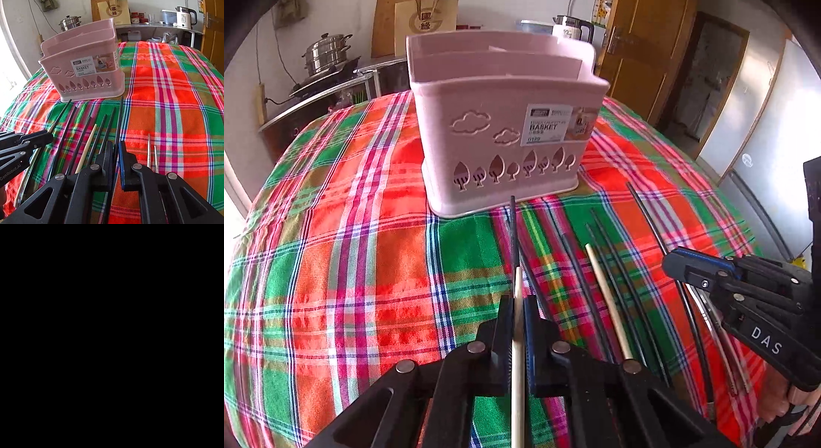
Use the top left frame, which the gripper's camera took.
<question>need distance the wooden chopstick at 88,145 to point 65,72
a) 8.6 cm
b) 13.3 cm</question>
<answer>b</answer>
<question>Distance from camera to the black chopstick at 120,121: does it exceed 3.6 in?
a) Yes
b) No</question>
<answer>a</answer>
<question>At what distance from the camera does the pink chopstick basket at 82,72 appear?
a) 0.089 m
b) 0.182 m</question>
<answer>b</answer>
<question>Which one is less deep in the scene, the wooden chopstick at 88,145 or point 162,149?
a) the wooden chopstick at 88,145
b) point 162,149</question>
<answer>b</answer>
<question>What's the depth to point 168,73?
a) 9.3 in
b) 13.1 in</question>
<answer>a</answer>
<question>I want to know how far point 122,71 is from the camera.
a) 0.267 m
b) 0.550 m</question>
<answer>a</answer>
